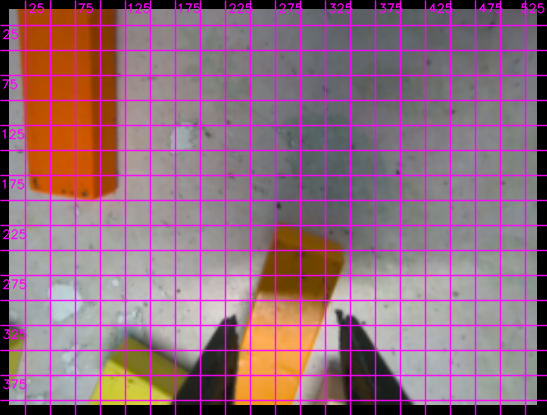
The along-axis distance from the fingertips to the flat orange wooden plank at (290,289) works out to 0.015 meters.
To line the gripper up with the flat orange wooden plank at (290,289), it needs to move 0.003 meters right.
